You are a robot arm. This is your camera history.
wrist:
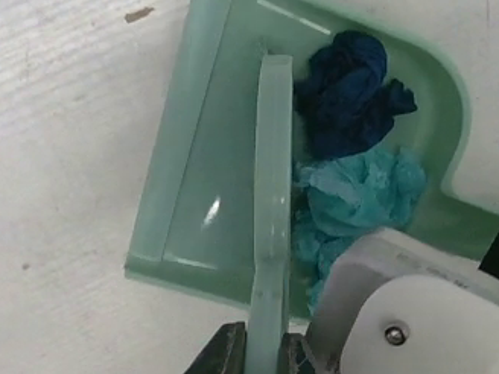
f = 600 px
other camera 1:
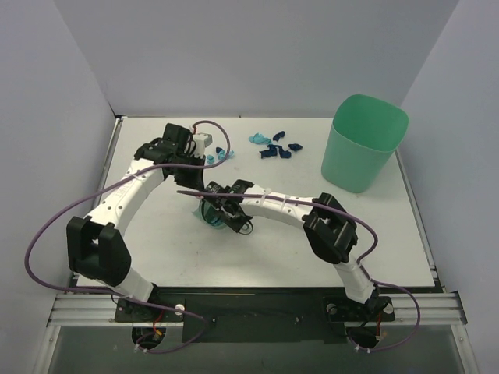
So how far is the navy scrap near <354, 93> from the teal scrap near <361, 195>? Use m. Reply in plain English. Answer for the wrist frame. Around 0.043 m.
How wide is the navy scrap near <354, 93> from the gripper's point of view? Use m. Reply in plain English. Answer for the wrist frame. Just about 0.041 m.
